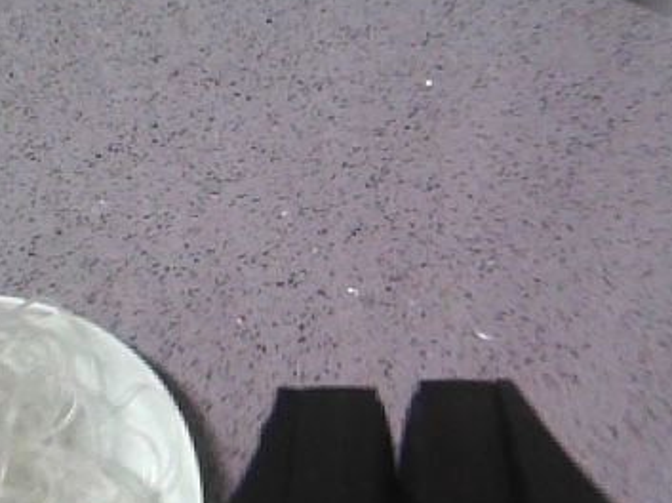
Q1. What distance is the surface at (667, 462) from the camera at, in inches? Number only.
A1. 12.7

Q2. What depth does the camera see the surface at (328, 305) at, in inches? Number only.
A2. 14.1

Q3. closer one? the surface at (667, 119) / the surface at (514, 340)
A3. surface at (514, 340)

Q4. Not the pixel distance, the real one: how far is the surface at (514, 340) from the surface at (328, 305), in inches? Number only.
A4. 2.8

